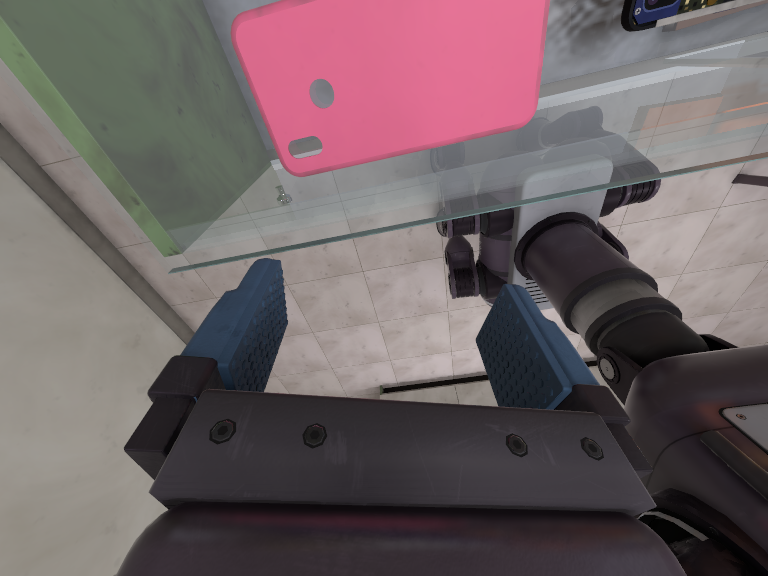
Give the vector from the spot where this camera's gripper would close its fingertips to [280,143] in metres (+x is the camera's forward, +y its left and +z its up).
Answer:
(0.045, 0.067, 0.098)

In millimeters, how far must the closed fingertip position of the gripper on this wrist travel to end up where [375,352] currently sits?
1815

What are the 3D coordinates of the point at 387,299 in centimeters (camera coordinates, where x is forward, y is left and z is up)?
(160.0, -2.0, -6.5)

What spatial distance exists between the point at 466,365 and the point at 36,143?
94.17 inches

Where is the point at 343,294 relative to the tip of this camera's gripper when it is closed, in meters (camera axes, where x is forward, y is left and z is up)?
(1.439, 0.228, -0.029)

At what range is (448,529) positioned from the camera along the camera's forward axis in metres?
0.048

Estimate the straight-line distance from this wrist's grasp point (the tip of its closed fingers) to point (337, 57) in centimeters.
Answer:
13.5

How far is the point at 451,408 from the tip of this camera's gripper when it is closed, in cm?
7.0

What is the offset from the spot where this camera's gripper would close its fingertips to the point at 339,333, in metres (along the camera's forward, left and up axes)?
(1.638, 0.282, -0.278)

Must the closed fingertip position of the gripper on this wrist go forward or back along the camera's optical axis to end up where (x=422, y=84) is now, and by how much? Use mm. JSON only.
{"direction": "forward", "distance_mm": 27}

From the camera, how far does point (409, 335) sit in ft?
5.886

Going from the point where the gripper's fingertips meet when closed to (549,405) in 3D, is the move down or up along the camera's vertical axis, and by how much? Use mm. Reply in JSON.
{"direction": "down", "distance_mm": 30}

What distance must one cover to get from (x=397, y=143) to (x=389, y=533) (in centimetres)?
18.5

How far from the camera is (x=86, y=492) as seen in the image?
109.9 centimetres

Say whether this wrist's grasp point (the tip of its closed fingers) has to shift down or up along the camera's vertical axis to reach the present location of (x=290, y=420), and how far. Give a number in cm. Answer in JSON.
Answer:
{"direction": "down", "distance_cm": 2.0}

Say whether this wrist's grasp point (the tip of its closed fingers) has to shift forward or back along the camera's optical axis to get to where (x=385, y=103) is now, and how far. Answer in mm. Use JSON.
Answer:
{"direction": "forward", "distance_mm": 33}

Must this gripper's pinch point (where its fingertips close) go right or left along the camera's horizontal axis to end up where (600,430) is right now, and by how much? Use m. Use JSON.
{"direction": "right", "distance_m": 0.048}

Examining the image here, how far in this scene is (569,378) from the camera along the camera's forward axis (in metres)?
0.086

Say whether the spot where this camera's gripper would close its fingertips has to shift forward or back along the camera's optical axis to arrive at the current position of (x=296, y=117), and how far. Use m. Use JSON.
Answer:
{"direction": "forward", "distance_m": 0.036}

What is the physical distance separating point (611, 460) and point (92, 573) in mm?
1867
